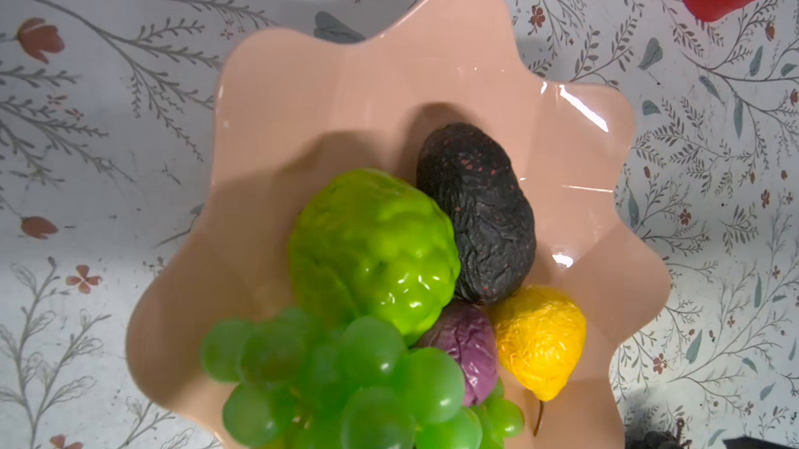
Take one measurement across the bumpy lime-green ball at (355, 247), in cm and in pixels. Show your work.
Actual size ≈ 6.9 cm
Opposite edges: (293, 230), (457, 276)
Size in the image = √((457 - 293)² + (276 - 230)²) = 170 px
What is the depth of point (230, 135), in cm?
11.4
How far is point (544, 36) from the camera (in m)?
0.226
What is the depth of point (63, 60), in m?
0.141
